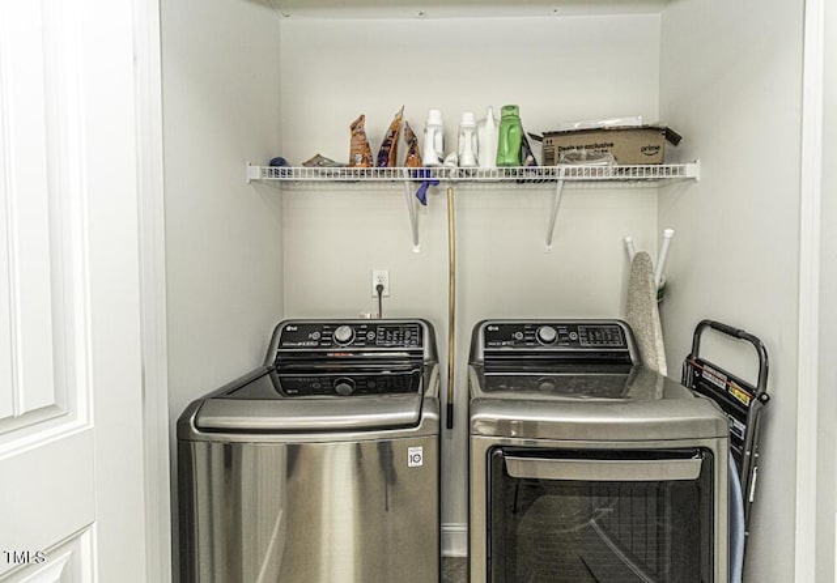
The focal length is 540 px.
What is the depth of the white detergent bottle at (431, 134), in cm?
180.1
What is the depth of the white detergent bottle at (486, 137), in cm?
181.2
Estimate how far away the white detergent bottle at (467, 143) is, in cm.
179.0
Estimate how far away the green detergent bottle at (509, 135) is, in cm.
175.5
